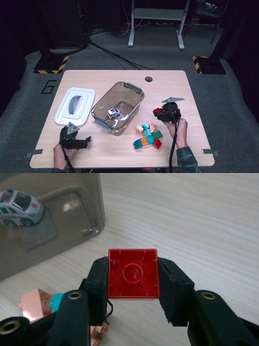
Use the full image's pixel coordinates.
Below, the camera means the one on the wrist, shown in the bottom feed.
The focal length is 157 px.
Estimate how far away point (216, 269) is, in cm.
18.3
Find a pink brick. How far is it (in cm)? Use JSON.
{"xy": [34, 303], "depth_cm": 15.5}
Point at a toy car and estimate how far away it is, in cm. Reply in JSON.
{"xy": [17, 206], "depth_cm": 21.5}
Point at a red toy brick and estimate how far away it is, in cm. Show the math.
Position in the image: (132, 272)
Endpoints: (133, 248), (133, 298)
Span in pixels = 298 - 248 = 50 px
Real span ~ 3.1 cm
Distance = focal length * real span / span in pixels = 157 * 3.1 / 50 = 9.7 cm
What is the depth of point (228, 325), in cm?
5.1
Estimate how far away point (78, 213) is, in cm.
24.4
